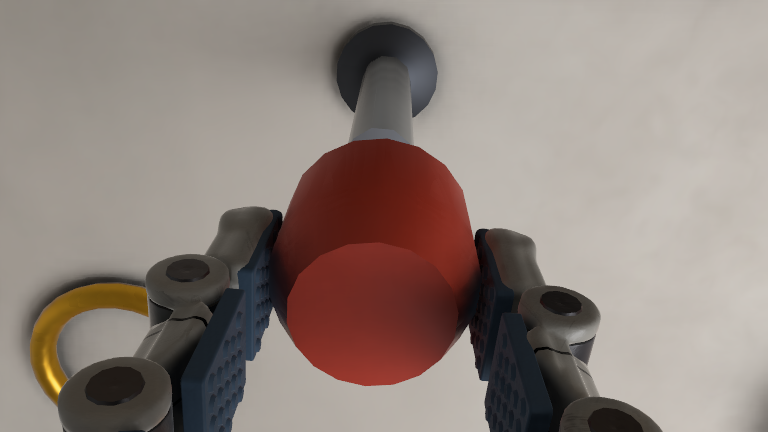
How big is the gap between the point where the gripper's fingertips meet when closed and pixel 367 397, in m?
0.314

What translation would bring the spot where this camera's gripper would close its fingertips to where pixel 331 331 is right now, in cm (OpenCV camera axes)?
(-0.8, 0.5, -0.8)

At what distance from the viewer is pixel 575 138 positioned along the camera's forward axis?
0.355m

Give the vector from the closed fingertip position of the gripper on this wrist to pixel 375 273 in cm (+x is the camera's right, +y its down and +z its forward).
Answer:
(0.1, -0.7, -1.4)

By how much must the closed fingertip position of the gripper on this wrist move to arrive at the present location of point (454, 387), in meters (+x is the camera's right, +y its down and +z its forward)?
(0.049, 0.095, 0.291)

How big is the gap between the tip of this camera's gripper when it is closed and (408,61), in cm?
20.9

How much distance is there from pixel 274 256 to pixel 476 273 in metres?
0.042

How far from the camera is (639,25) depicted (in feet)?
1.078

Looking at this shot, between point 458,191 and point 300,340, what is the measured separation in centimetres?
5.2

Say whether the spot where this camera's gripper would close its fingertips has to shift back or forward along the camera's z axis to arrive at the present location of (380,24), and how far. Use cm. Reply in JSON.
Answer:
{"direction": "forward", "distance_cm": 18.6}

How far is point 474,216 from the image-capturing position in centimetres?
37.6

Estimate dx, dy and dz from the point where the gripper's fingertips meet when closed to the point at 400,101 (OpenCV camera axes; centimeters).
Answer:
(0.9, -6.3, 12.0)

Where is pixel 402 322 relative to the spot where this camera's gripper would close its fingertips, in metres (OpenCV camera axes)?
(0.006, 0.003, -0.010)

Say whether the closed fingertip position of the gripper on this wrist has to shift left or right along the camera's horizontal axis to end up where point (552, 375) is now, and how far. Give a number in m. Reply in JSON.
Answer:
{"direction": "right", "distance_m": 0.030}

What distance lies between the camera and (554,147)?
0.357m

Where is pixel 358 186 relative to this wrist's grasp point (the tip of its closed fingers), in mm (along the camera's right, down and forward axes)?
(-3, -24, -7)

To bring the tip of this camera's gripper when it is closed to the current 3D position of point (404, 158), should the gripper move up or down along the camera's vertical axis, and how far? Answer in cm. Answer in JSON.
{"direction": "up", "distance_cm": 3.1}

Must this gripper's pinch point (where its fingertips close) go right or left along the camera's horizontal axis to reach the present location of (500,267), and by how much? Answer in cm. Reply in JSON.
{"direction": "right", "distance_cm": 2.6}

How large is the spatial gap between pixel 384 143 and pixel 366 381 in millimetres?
55

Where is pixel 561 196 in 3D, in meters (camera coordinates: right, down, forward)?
(0.100, -0.011, 0.370)
